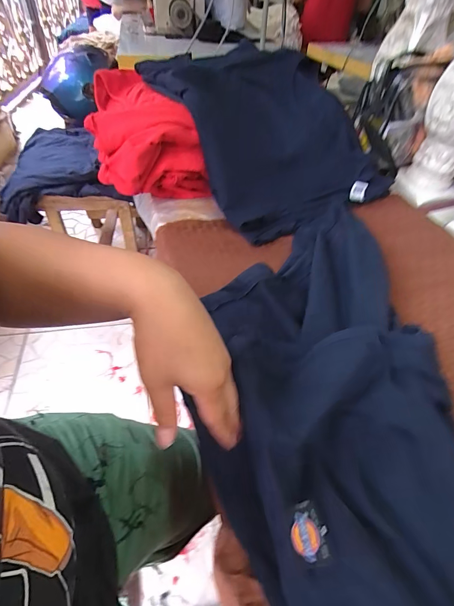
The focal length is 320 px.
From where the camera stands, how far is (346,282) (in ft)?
1.452

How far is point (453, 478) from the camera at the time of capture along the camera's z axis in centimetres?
28.7

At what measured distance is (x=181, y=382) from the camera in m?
0.224

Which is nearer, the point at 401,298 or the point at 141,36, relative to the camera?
the point at 401,298

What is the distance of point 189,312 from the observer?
226mm

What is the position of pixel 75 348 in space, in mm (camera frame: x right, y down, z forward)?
(-543, 162, 1154)

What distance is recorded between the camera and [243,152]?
61.7 cm

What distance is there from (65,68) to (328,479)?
1.474 m

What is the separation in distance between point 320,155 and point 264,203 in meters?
0.188

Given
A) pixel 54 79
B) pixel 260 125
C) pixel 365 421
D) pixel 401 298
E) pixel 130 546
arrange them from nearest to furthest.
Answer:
pixel 365 421 < pixel 130 546 < pixel 401 298 < pixel 260 125 < pixel 54 79

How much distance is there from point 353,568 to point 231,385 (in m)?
0.150

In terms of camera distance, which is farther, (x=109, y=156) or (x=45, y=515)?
(x=109, y=156)

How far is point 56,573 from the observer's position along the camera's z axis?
0.712 ft

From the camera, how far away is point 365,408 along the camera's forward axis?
298mm

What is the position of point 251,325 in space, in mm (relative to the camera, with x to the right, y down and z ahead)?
(30, 28, 393)

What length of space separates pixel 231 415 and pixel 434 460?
0.636 feet

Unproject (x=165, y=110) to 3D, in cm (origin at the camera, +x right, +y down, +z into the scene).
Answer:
(-10.3, -32.3, 54.0)

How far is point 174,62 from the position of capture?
628 mm

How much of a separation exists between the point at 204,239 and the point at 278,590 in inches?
17.26

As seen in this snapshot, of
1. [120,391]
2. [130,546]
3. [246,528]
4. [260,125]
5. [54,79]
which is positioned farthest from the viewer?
[54,79]

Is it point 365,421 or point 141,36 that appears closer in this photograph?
point 365,421

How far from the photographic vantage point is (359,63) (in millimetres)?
1109

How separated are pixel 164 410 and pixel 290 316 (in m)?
0.218
